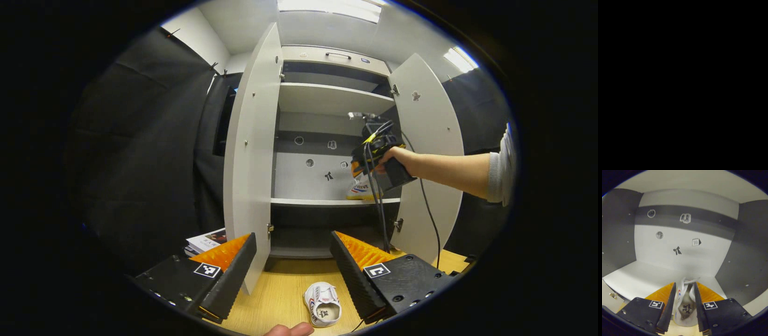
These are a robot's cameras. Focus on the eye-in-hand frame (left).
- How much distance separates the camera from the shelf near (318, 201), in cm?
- ~39.6 centimeters
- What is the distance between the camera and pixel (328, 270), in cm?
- ~41.3 centimeters
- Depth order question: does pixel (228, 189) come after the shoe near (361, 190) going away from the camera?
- No
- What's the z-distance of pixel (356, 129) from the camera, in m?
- ~0.660 meters
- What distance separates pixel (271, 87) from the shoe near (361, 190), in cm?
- ~41.8 centimeters
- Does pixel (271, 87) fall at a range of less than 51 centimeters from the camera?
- Yes
